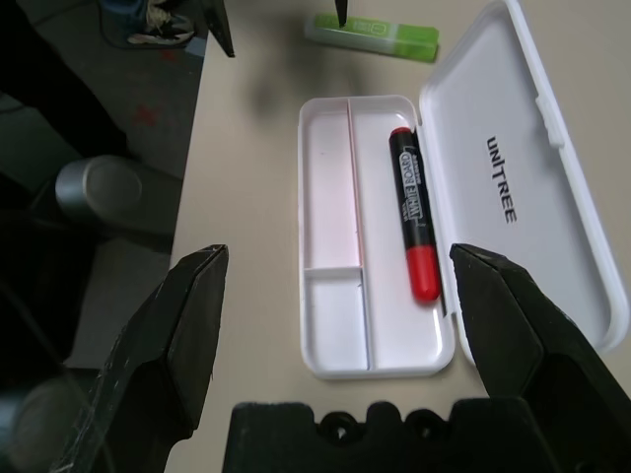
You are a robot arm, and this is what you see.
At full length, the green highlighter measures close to 11.2 centimetres.
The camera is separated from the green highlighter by 31.9 centimetres.
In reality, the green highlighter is 2.9 centimetres wide.
